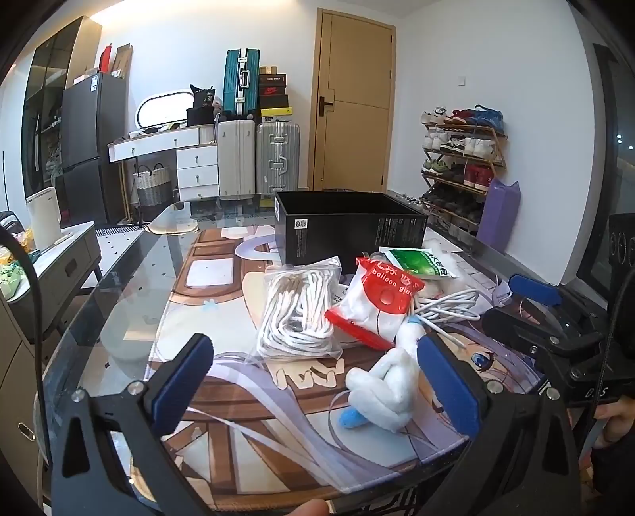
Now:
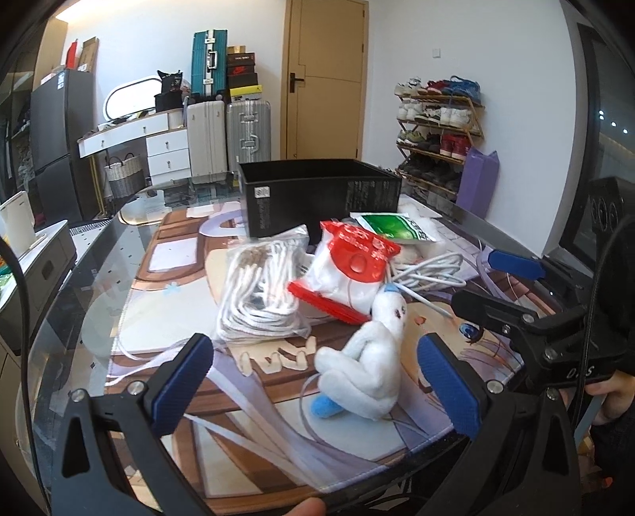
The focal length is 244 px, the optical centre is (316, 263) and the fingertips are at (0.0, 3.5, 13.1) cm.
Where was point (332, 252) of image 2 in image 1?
[365, 286]
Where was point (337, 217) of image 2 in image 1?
[367, 251]
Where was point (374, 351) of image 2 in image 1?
[397, 373]
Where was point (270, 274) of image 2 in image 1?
[308, 301]
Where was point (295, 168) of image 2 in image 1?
[329, 200]
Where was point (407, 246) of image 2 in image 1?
[430, 281]
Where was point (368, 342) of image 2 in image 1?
[392, 365]
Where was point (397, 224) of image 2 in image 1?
[421, 260]
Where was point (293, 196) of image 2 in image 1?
[328, 229]
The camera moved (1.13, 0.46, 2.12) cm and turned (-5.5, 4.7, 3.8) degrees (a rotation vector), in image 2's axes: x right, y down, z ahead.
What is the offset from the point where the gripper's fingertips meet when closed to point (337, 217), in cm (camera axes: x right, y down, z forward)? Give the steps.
Same point in image 1: (367, 251)
Lens distortion: small
Without the rotation = (367, 251) rotated by (5.5, -4.7, -3.8) degrees = (345, 225)
Shift in x = 345 - 337 = 8 px, too small to triangulate
Depth by eye ~ 25.4 cm
Right of the camera = (x - centre x) * depth / focal length = (337 - 316) * 25.4 / 244 = 2.2 cm
Down from the camera = (y - centre y) * depth / focal length = (217 - 263) * 25.4 / 244 = -4.8 cm
Offset = (right, down, depth) - fingertips = (2.2, -4.8, 25.4) - (0.0, 3.5, 13.1) = (2.2, -8.3, 12.3) cm
If I closed now, would that point be between the fingertips? no
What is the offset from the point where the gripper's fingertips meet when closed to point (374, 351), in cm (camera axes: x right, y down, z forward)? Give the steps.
Same point in image 1: (397, 373)
Lens distortion: too large to triangulate
Depth by eye ~ 11.3 cm
Right of the camera ~ 2.9 cm
Down from the camera ~ 4.4 cm
Offset = (right, down, depth) - fingertips = (2.9, 4.4, 11.3) - (0.0, 3.5, 13.1) = (2.9, 0.9, -1.8) cm
If I closed now, would that point be between the fingertips? maybe
